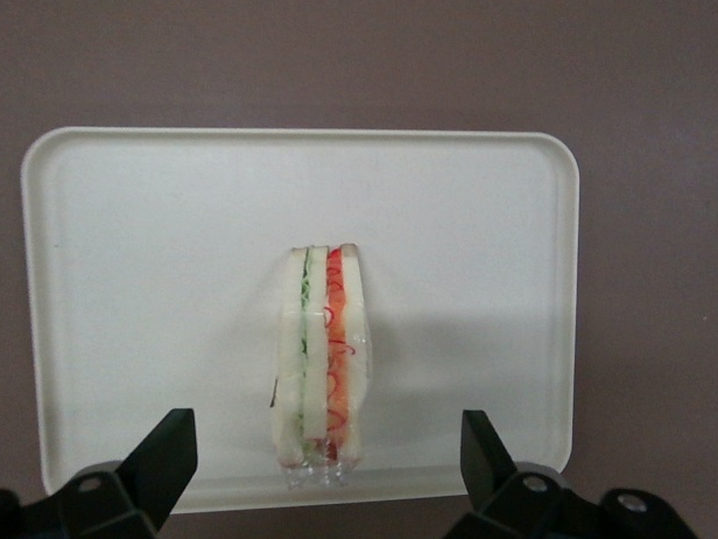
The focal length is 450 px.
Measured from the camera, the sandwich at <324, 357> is ten inches away.
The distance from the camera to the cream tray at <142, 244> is twelve inches.
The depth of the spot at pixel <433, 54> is thirteen inches.
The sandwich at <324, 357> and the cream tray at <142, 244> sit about six inches from each other.
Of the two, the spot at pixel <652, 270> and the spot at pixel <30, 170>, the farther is the spot at pixel <652, 270>.
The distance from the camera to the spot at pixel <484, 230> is thirteen inches.
